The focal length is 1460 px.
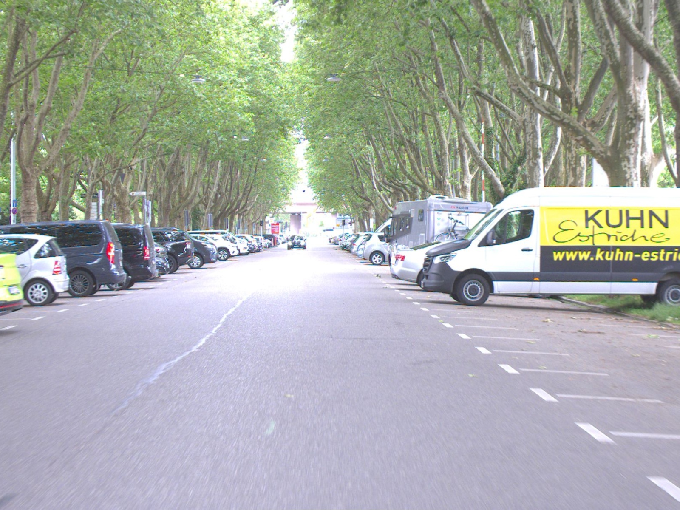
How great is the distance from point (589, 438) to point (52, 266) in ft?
72.1

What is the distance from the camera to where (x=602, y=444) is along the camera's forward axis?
34.4 ft

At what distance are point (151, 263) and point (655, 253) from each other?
51.8 feet

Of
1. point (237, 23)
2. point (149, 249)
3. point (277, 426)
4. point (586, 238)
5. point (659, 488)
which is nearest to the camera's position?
point (659, 488)

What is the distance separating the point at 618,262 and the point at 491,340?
11.6 m

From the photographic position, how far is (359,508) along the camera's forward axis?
807cm

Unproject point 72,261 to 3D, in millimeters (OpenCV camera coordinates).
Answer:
(-5778, 145, 31393)

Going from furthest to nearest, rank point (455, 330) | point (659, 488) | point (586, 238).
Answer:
1. point (586, 238)
2. point (455, 330)
3. point (659, 488)

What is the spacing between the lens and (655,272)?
3107 cm

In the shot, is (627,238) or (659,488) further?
(627,238)

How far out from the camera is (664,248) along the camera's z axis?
31024mm

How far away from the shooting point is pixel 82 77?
62.7 m

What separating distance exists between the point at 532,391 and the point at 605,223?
17.7 metres

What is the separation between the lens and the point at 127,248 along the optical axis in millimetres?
36230

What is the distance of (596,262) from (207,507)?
2378cm

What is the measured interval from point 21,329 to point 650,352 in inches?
380

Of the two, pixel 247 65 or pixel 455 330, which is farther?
pixel 247 65

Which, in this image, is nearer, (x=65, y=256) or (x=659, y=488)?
(x=659, y=488)

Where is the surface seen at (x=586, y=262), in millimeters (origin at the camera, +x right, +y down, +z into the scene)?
(5245, 149, 31015)

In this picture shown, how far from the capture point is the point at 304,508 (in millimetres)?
7966

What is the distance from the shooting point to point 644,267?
31.0 meters

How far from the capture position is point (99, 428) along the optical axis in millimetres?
11161

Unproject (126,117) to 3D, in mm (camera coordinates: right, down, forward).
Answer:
(-10195, -6507, 69269)
